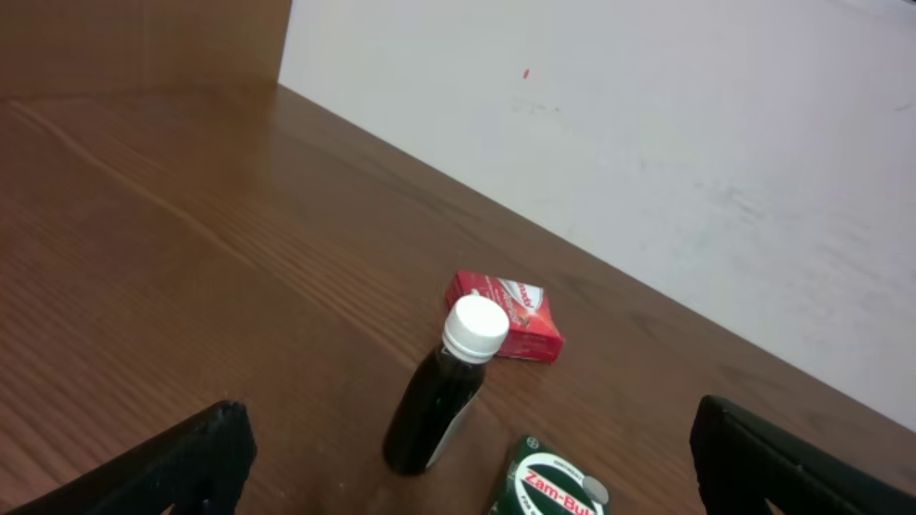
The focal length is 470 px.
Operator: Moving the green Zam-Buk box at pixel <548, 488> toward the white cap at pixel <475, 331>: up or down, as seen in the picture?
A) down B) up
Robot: B) up
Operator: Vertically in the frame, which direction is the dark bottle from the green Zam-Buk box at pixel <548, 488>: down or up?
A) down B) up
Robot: B) up
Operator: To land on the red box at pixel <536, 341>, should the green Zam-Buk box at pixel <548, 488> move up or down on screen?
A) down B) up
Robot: B) up
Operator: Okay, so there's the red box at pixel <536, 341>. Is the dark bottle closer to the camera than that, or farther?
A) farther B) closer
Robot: B) closer
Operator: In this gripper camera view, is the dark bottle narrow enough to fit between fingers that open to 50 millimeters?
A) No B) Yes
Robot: B) Yes
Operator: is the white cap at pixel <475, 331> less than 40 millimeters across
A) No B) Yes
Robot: B) Yes
